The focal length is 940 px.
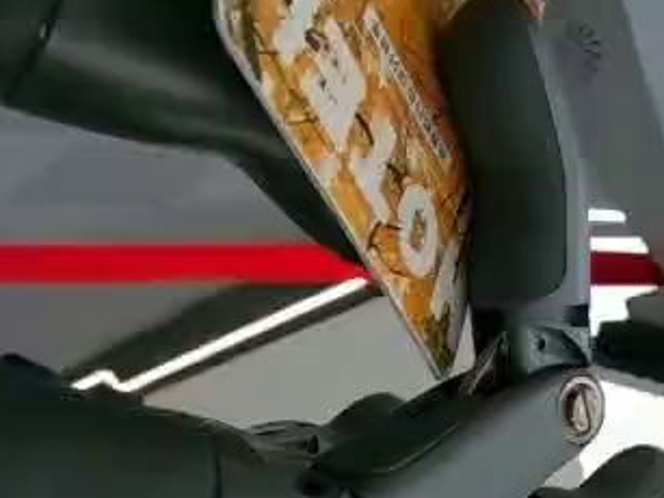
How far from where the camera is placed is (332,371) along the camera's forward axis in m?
3.856

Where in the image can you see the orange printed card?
[362, 33]

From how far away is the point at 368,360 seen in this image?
12.164 ft

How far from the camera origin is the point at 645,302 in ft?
3.899

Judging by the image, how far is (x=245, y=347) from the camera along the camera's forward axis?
168.75 inches

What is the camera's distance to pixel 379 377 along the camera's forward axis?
3.655 metres

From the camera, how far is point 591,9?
4.150 ft
